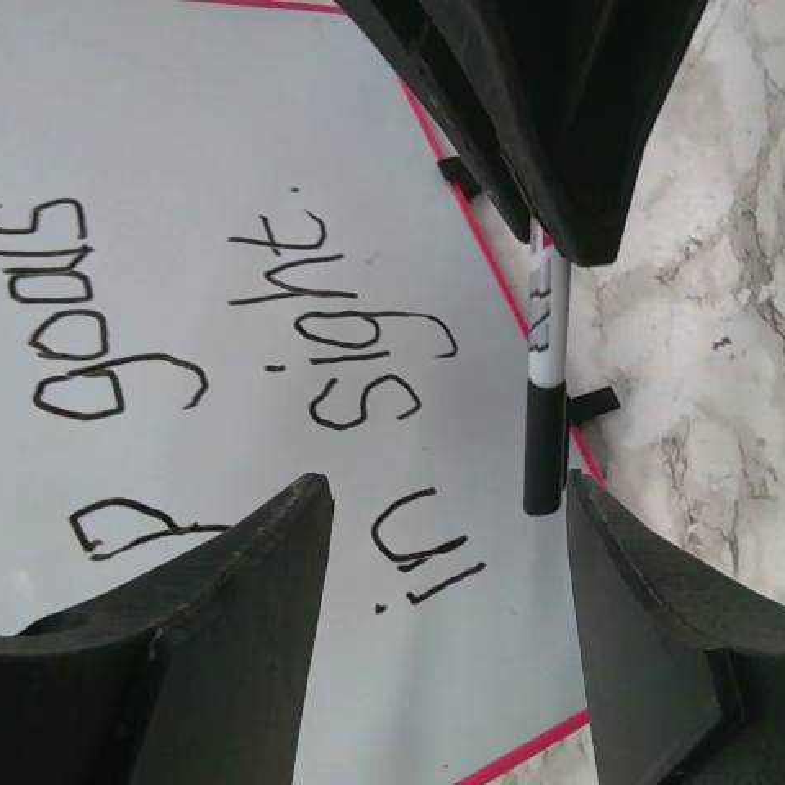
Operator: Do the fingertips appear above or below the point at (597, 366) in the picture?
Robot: below
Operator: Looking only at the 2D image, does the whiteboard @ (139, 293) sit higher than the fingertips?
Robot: yes
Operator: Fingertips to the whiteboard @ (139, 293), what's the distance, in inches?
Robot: 8.3 inches
